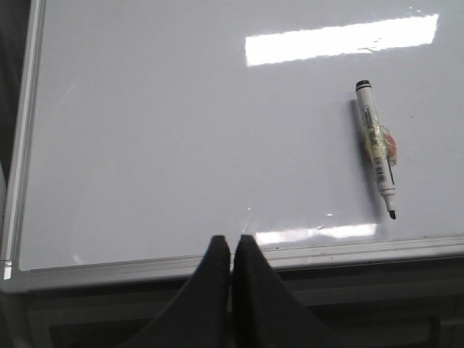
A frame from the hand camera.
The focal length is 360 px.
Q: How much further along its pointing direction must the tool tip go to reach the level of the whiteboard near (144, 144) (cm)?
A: About 25.8 centimetres.
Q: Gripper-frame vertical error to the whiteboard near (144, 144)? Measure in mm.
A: Down 44 millimetres.
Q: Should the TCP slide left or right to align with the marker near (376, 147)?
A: Right.
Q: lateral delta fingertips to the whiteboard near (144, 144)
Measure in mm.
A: Left 87 millimetres.
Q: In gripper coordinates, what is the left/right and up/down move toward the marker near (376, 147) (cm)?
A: Right 13.8 centimetres; down 3.5 centimetres.
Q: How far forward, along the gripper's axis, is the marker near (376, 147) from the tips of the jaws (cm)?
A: About 21.9 centimetres.
